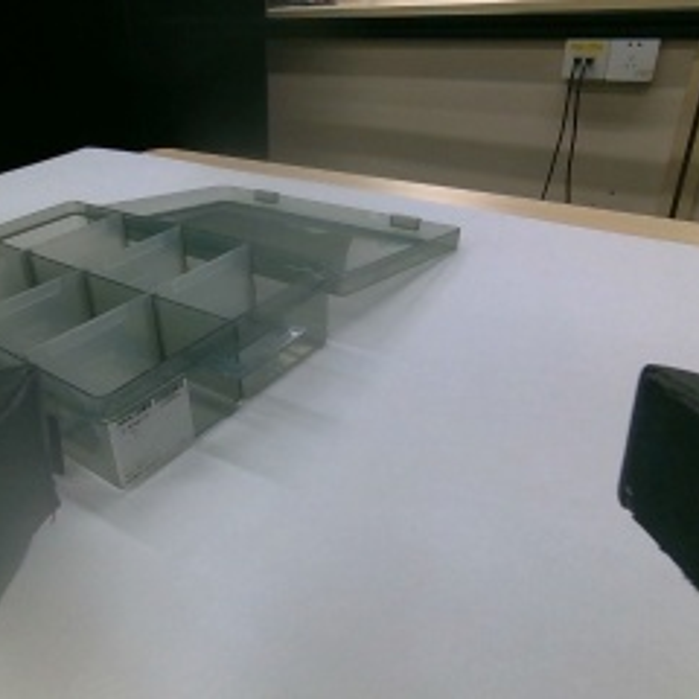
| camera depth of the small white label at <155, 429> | 22.2 centimetres. |
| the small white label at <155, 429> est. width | 3.3 centimetres. |
